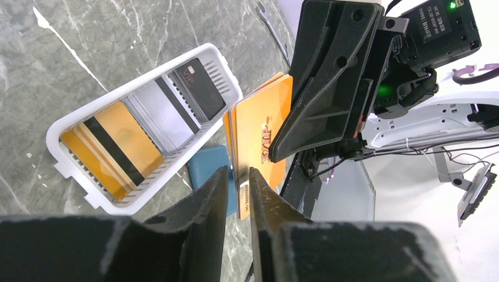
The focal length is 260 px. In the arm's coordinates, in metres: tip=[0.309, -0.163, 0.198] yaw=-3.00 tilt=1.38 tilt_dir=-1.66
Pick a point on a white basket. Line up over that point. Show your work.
White basket: pixel (70, 167)
Going straight down, the gripper lands at: (238, 172)
Error right in the image ≈ -0.051 m
Error up in the image ≈ 0.019 m
Image right, in the arm's axes = (cos(yaw), sin(yaw)) = (cos(-3.00), sin(-3.00)) = (-0.990, -0.141)
Image up, in the arm's axes = (-sin(yaw), cos(yaw)) = (0.141, -0.990)
Move = error right × image right + error up × image up = -0.051 × (-0.990, -0.141) + 0.019 × (0.141, -0.990) = (0.053, -0.012) m
Target = tip + move = (0.309, -0.163) + (0.053, -0.012) = (0.362, -0.175) m
Distance to move = √(0.053² + (-0.012)²) = 0.054 m
Lined up already (within 0.02 m)? 0.054 ≥ 0.02, so no
